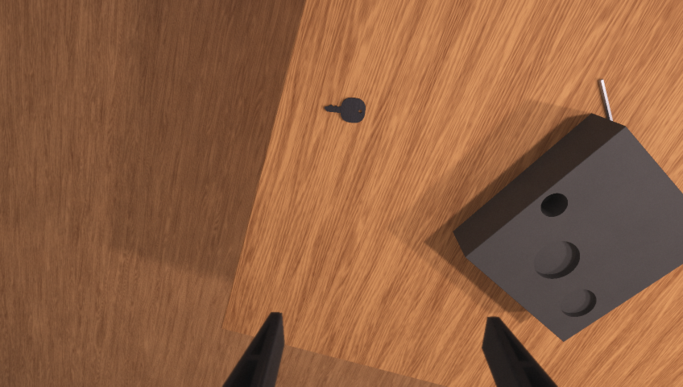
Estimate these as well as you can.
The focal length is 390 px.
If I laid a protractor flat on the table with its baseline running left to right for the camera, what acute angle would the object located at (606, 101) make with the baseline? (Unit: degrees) 63
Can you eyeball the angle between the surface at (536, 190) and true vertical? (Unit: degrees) 0
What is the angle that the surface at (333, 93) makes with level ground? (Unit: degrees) 0
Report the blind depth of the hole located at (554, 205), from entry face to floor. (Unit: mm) 33
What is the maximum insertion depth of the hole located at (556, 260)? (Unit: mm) 9
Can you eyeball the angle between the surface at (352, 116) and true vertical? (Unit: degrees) 90
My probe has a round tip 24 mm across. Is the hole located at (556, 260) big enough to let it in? Yes.
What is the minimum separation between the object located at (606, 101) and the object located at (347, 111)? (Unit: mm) 252
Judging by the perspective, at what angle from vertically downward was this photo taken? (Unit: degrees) 24
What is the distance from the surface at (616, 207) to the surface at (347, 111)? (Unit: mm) 308
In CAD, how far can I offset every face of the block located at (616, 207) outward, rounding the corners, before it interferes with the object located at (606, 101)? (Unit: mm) 4
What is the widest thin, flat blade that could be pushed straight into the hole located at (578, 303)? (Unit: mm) 42
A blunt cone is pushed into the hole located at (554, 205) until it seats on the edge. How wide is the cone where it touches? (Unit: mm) 28
